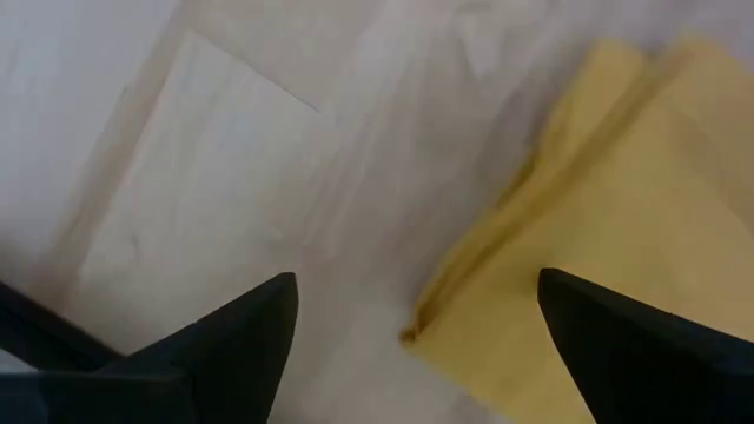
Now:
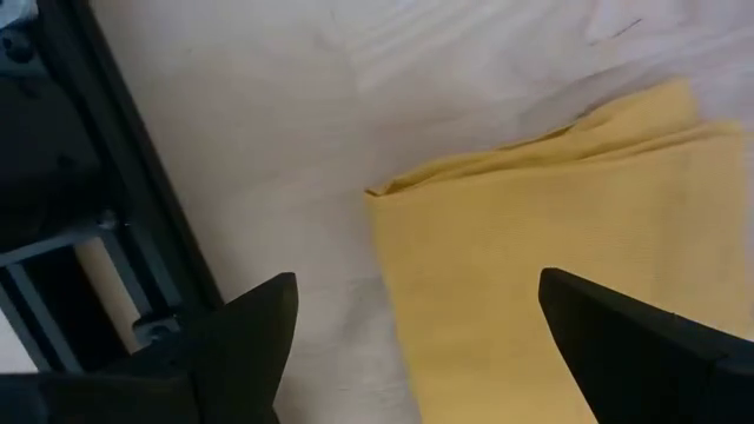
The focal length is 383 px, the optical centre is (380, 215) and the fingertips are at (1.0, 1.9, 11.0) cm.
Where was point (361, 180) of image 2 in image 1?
[390, 329]
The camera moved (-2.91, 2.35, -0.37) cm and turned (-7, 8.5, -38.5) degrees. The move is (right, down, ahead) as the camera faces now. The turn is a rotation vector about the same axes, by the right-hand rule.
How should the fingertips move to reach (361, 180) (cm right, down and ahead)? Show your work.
In image 1: (390, 329)
Lens distortion: small
With the camera's turn undone = (390, 329) rotated by (7, -8.5, 38.5) degrees = (280, 248)
Shift in x = 280 - 361 = -81 px
Pixels from centre = 280 - 380 = -100 px
Depth = (focal length * move right - pixels from centre * move ahead) / shift = (383 * (-2.91) - (-100) * (-0.37)) / (-81) = (-1114.53 - 37) / (-81) = -1151.53 / (-81) = 14.2 cm
Right of the camera = (x - centre x) * depth / focal length = (361 - 380) * 14.2 / 383 = -0.7 cm
Down from the camera = (y - centre y) * depth / focal length = (180 - 215) * 14.2 / 383 = -1.3 cm
Offset = (right, down, depth) - fingertips = (-0.7, -1.3, 14.2) - (1.0, 1.9, 11.0) = (-1.7, -3.2, 3.2) cm
Is that point where the fingertips would close? no
